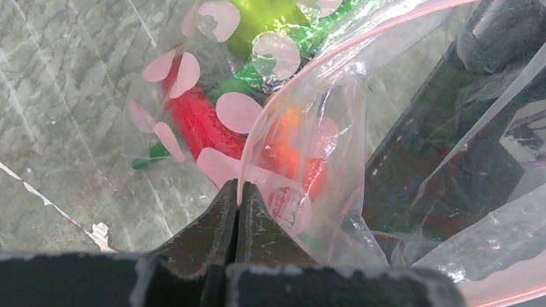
Q1. How far is the green apple displaced sideways from the gripper fingers? Answer in centimeters.
A1. Right 1.0 centimeters

Q2. Tell me whether the jaws would still fall short of the green apple once pushed 5 centimeters along their axis. (yes/no)
A2. Yes

